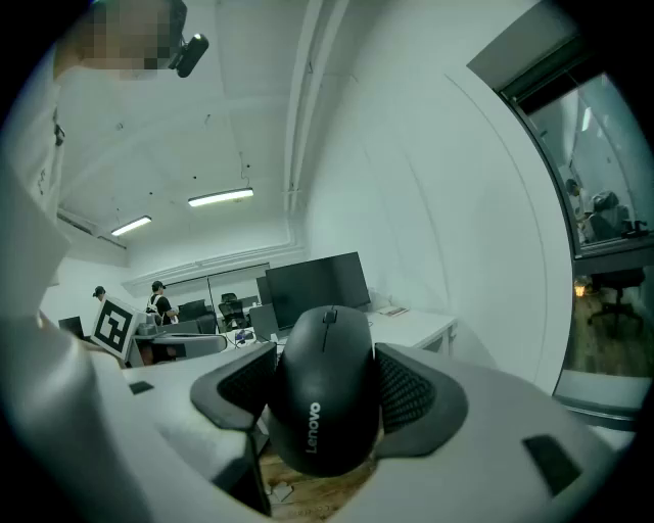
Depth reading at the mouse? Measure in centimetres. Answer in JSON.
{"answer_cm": 7.0}
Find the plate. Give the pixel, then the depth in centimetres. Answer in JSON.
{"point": null, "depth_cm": null}
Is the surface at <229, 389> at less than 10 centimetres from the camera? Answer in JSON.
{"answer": true}
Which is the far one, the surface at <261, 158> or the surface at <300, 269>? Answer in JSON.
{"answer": "surface at <261, 158>"}
